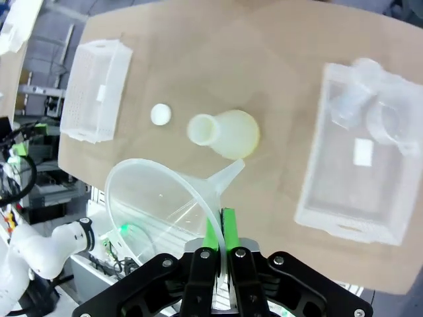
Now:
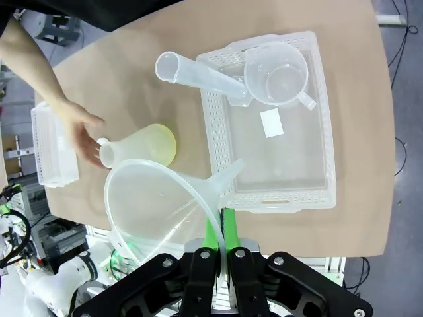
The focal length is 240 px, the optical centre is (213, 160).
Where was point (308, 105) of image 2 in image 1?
[412, 150]
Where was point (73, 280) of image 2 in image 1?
[68, 248]
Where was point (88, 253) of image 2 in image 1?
[90, 221]
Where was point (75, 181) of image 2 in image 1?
[107, 141]
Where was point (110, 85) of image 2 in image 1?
[191, 51]
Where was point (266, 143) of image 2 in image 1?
[351, 169]
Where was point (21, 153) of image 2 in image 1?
[36, 91]
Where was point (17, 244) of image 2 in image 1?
[2, 184]
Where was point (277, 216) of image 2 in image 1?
[336, 241]
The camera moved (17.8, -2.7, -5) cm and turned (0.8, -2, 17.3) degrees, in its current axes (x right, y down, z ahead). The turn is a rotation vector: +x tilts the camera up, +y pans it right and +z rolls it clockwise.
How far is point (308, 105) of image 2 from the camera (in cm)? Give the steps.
In image 1: (412, 150)
Lens distortion: too large to triangulate
Depth by eye ≈ 33.9 cm
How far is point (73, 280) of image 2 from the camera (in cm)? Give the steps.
In image 1: (68, 248)
Lens distortion: too large to triangulate
Depth by eye ≈ 70.2 cm
